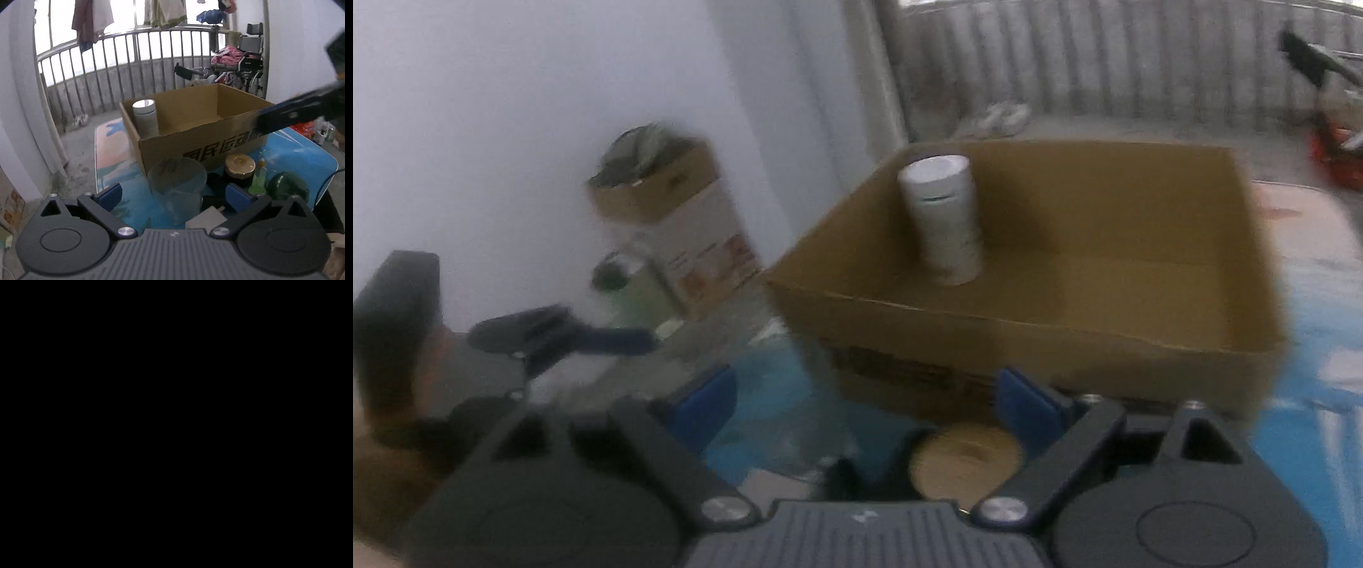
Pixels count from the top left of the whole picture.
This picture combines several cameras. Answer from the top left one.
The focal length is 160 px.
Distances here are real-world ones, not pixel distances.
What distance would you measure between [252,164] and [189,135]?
0.420 feet

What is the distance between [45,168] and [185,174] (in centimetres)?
124.2

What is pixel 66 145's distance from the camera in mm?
1411

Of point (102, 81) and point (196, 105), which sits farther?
point (102, 81)

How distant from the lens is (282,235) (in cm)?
4.9

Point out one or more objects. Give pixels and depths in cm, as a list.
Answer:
- cardboard box [218,151]: 28.4 cm

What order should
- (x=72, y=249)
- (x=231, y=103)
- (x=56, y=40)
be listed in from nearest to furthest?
1. (x=72, y=249)
2. (x=231, y=103)
3. (x=56, y=40)

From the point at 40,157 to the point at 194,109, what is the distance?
3.797 ft

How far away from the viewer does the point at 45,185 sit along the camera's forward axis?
2.933 ft

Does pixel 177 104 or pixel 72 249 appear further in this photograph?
pixel 177 104

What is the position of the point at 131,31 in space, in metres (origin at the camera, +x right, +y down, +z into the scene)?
(-0.526, -1.452, 1.580)

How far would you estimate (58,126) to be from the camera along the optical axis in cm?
166.1

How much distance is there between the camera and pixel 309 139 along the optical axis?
3.524ft

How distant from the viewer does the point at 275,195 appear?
0.20m

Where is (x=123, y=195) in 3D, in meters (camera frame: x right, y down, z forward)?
(-0.093, 0.090, 0.280)

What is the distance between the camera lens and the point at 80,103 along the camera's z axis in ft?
6.27

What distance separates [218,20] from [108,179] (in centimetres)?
214.5

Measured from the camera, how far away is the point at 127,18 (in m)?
1.52
